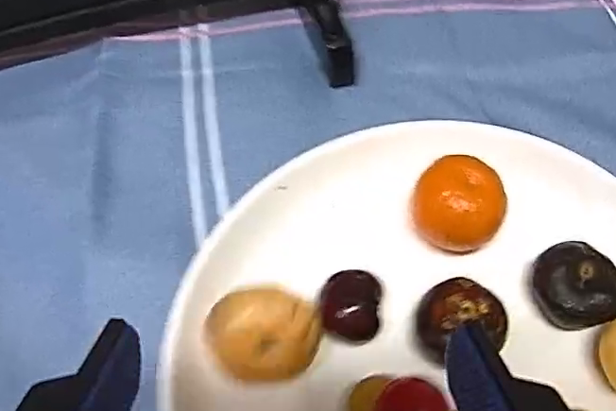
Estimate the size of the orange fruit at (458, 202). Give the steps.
Physical span: about 4.4 cm
Endpoints: (432, 243), (485, 163)
Span in the image = sqrt((485 - 432)^2 + (243 - 163)^2) = 96 px
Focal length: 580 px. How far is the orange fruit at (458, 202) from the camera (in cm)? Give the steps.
Distance = focal length * physical span / span in the image = 580 * 4.4 / 96 = 26.6 cm
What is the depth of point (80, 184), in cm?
30.3
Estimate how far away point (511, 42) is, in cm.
36.0
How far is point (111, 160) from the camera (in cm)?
31.5
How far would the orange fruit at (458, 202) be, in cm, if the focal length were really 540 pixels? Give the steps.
Distance = focal length * physical span / span in the image = 540 * 4.4 / 96 = 24.8 cm
